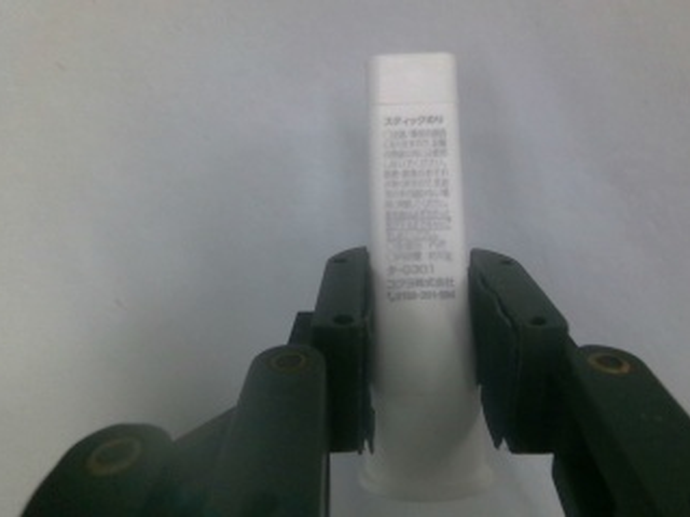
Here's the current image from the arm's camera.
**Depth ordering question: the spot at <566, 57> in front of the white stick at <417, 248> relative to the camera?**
No.

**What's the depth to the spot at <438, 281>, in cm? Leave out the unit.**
8.5

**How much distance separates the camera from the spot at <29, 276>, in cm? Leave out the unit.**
14.0

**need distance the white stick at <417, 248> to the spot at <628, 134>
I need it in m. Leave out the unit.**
0.088

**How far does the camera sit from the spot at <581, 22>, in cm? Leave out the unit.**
13.1

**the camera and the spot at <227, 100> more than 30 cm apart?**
No.

